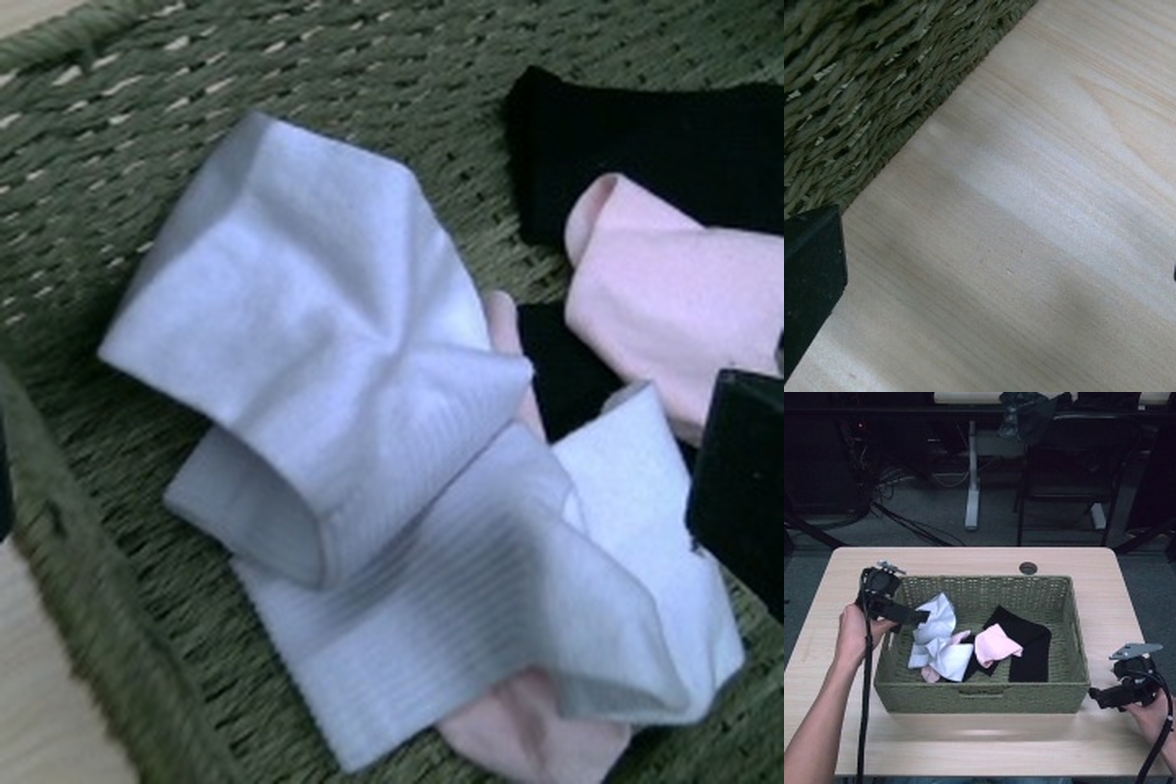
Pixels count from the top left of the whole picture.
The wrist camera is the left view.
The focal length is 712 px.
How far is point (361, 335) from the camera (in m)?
0.17
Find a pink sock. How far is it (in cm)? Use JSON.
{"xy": [680, 295], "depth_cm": 24.9}
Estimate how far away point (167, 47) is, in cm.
16.4
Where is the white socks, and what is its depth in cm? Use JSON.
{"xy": [328, 358], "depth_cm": 17.2}
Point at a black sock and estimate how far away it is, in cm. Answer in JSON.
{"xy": [752, 148], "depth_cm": 28.4}
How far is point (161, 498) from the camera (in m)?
0.23
